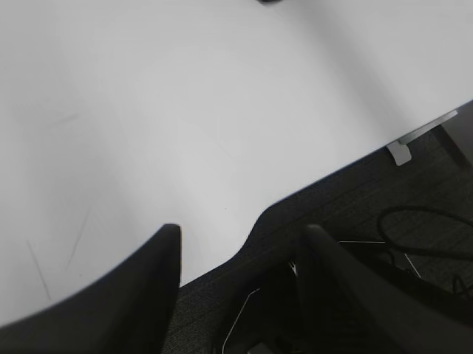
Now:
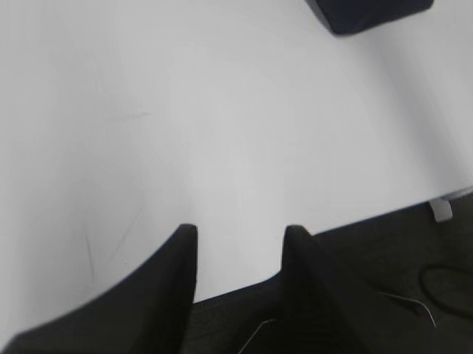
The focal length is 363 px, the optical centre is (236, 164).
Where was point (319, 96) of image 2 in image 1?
[258, 66]
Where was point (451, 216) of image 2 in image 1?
[410, 158]
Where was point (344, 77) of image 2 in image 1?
[280, 42]
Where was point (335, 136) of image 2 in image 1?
[280, 104]
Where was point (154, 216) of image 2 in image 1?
[108, 220]
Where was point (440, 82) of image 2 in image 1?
[374, 33]
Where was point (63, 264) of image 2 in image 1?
[19, 289]
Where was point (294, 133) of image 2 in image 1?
[239, 109]
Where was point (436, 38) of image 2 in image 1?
out of view
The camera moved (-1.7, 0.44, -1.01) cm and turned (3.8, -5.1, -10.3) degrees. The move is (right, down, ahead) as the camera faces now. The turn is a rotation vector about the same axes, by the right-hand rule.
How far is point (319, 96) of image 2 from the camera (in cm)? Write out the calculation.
In image 1: (258, 66)
Lens distortion: small
Without the rotation = (258, 66) rotated by (-3.8, 5.1, 10.3) degrees = (305, 99)
Parallax in x = 305 - 319 = -14 px
Pixels from centre = 305 - 236 = 69 px
Depth = (focal length × move right - pixels from centre × move ahead) / parallax = (363 × (-1.7) - 69 × (-1.01)) / (-14) = (-617.1 - (-69.69)) / (-14) = -547.41 / (-14) = 39.1 cm
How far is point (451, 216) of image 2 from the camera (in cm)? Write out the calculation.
In image 1: (410, 158)
Lens distortion: small
Without the rotation = (410, 158) rotated by (-3.8, 5.1, 10.3) degrees = (448, 218)
Parallax in x = 448 - 451 = -3 px, too small to triangulate
Depth ≈ 110.5 cm
